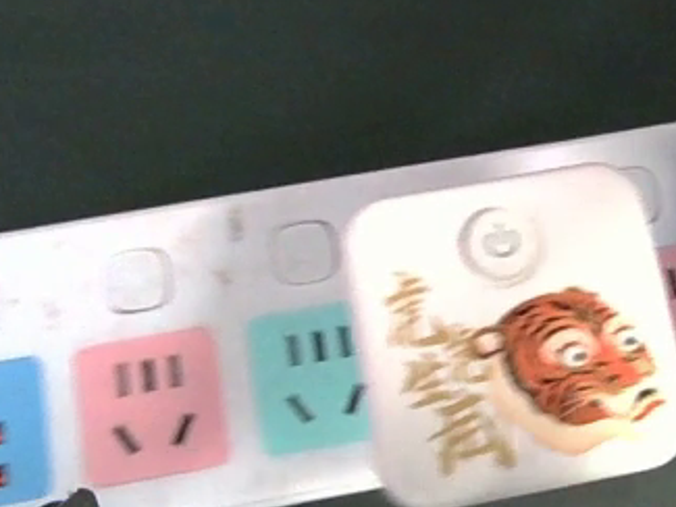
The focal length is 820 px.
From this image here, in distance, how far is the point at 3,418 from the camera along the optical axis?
0.206 metres

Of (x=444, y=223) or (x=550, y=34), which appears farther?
(x=550, y=34)

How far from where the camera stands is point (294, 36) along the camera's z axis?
25.3 cm

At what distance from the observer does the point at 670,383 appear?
5.29 inches

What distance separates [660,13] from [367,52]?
0.091m

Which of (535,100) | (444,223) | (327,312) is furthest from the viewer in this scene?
(535,100)

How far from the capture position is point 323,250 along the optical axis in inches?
8.12

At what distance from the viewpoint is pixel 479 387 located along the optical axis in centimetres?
13.8

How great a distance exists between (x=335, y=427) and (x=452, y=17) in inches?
5.11

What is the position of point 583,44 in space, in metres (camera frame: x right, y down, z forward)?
(0.075, -0.064, 0.242)

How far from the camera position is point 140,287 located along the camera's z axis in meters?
0.210

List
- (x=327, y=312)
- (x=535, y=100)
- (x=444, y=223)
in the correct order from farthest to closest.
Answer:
(x=535, y=100) > (x=327, y=312) > (x=444, y=223)

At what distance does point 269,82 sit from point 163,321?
8.3 centimetres

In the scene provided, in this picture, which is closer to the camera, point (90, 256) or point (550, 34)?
point (90, 256)

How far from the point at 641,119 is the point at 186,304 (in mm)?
140

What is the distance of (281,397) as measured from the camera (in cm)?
19.9

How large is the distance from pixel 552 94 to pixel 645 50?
33mm

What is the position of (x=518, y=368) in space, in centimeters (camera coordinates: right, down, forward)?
(3.1, 2.0, 13.8)

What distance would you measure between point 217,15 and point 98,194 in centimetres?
6.4

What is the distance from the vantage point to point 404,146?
9.51 inches

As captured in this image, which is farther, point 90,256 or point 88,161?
point 88,161

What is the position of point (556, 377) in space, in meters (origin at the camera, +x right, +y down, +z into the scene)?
(0.037, 0.021, 0.137)

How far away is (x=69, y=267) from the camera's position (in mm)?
213
